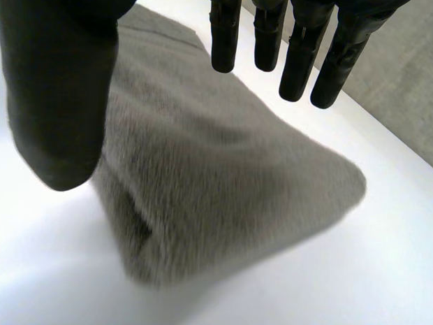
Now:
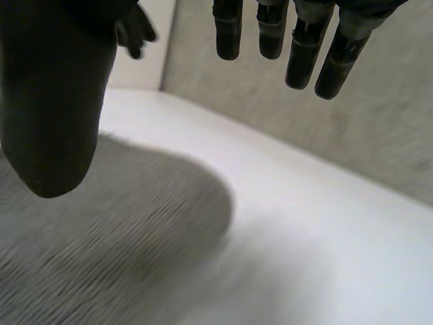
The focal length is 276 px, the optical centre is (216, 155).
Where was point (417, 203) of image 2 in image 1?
out of view
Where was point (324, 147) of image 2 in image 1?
[378, 103]
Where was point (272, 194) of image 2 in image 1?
[307, 130]
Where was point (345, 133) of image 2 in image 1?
[408, 93]
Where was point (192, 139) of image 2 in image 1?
[244, 53]
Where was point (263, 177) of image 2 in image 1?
[304, 112]
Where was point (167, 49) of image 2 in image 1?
out of view
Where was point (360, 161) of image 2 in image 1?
[410, 128]
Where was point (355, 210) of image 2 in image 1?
[385, 171]
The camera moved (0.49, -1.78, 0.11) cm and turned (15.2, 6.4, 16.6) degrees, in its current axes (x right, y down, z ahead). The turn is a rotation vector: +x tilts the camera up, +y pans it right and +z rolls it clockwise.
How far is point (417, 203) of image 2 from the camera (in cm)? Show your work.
Match in image 1: out of view, so can't triangulate
Estimated depth ≈ 54.6 cm
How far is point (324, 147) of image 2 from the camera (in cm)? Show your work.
Match in image 1: (378, 103)
Lens distortion: small
Corrected for the turn = (378, 103) rotated by (-15.2, -6.4, -16.6) degrees = (325, 141)
Shift in y = 141 − 147 = -6 px, too small to triangulate
Estimated depth ≈ 65.4 cm
